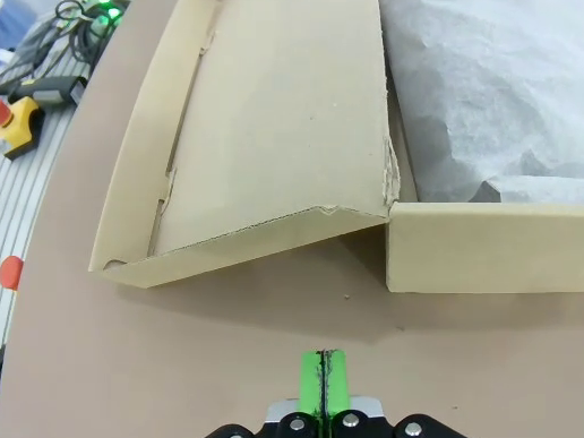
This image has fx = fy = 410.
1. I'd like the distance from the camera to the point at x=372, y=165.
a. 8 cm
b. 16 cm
b
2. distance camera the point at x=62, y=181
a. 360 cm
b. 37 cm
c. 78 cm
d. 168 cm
b
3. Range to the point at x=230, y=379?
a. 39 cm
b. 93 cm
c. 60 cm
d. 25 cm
d
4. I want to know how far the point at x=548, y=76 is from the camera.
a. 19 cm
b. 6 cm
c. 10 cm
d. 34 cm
a
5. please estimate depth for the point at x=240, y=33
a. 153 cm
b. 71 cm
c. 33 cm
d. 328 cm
c
